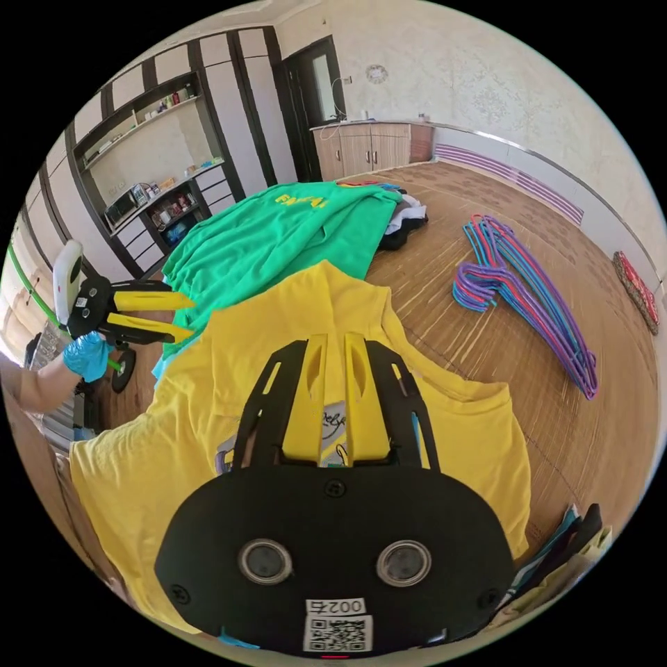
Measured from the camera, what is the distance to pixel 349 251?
334mm

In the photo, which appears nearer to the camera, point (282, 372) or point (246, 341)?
point (282, 372)

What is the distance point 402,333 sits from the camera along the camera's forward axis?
0.26 metres

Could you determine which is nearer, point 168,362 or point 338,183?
point 168,362

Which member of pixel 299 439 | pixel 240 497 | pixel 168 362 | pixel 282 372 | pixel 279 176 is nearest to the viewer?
pixel 240 497

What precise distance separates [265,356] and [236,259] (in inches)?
11.46

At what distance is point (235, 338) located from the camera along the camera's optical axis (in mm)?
256

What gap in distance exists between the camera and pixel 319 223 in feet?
1.06

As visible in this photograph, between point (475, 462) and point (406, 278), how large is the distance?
304 millimetres

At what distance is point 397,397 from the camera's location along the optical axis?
7.7cm

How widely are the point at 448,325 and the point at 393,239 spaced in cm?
21.9

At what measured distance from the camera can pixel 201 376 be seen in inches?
9.60

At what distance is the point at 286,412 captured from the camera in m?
0.07

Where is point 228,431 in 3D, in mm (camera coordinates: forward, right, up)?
(212, -139, -120)

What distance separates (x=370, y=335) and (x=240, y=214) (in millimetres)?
580

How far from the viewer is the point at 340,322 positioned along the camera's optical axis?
0.28m

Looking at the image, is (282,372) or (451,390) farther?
(451,390)

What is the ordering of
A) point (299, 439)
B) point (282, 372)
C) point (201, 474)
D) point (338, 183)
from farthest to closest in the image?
1. point (338, 183)
2. point (201, 474)
3. point (282, 372)
4. point (299, 439)

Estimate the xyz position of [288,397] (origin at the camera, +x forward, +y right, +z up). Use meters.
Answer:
(0.077, -0.019, -0.025)

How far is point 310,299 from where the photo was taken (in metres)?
0.28

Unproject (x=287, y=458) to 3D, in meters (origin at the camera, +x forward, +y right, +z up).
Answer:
(0.058, -0.016, -0.041)

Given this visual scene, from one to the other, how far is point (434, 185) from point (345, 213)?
0.73 m

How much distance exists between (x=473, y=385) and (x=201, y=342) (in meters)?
0.39
